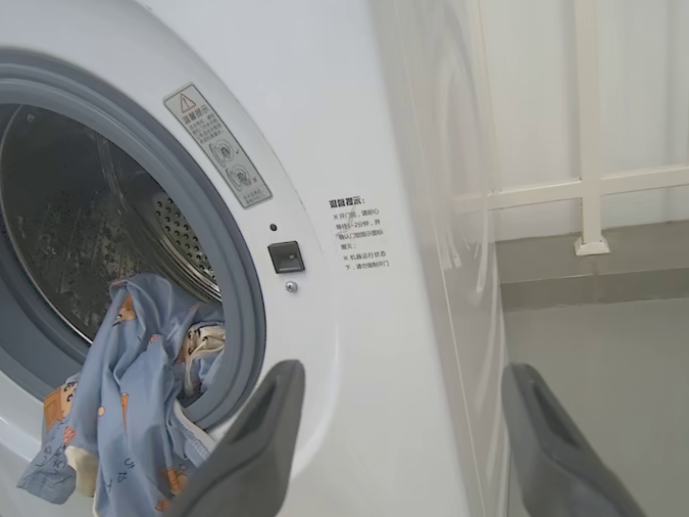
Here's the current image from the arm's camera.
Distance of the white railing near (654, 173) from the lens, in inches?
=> 42.2 inches
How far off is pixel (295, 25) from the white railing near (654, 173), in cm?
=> 106.3 centimeters
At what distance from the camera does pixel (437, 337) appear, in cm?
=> 32.9 centimeters
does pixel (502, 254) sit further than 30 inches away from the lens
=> yes
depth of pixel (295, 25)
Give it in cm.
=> 28.2 centimeters
